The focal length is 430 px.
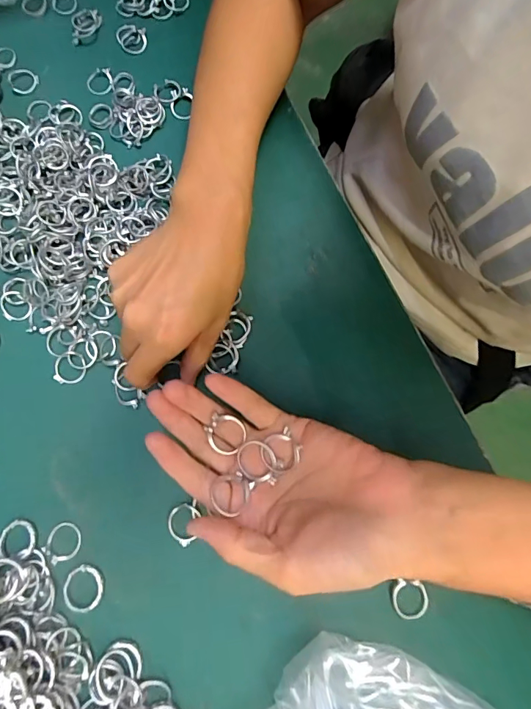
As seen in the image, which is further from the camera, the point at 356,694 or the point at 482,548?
the point at 356,694

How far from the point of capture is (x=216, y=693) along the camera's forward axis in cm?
28.8

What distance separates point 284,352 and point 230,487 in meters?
0.10

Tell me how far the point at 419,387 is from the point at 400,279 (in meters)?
0.12

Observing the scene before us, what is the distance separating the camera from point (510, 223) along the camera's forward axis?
0.719ft

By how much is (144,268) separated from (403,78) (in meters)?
0.19

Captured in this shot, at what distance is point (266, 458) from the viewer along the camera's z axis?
9.86 inches

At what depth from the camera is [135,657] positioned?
28.1 cm

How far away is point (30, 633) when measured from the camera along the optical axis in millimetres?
270

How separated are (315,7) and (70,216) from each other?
238 mm

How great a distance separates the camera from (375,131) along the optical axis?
36.7 centimetres

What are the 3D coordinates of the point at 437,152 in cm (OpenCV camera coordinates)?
(9.1, -11.0, 22.7)

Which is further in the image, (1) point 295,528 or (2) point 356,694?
(2) point 356,694

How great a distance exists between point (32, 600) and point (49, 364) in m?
0.14

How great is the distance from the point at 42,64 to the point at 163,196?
0.555 feet

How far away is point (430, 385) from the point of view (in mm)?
315

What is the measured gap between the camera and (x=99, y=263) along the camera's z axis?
0.29m

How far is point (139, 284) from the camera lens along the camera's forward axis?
0.23 m

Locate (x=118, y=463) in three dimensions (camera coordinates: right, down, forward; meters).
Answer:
(-0.099, 0.068, 0.293)

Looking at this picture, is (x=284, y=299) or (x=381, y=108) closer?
(x=284, y=299)

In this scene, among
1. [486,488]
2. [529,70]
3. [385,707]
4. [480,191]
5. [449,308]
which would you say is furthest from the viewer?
[449,308]

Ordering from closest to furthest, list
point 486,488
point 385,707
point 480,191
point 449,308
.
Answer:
point 480,191 < point 486,488 < point 385,707 < point 449,308

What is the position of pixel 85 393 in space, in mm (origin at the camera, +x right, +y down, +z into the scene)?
(-124, 23, 293)
